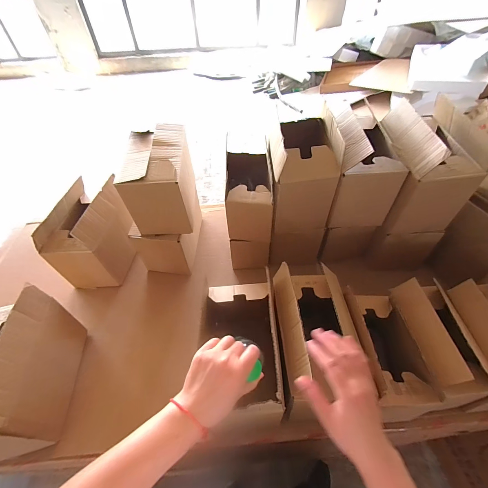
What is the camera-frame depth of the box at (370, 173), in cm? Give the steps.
Edges: (349, 106), (346, 227)
True size across the line of sight ~ 29.1 cm
Size in pixels = sqrt((349 - 346)**2 + (227 - 106)**2) = 121 px
Focal length ~ 260 px
Depth = focal length * true size / size in pixels = 260 * 29.1 / 121 = 62.5 cm
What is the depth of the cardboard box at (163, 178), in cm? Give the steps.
Edges: (158, 124), (158, 235)
True size across the line of sight ~ 27.7 cm
Size in pixels = 235 - 124 = 111 px
Depth = focal length * true size / size in pixels = 260 * 27.7 / 111 = 64.9 cm
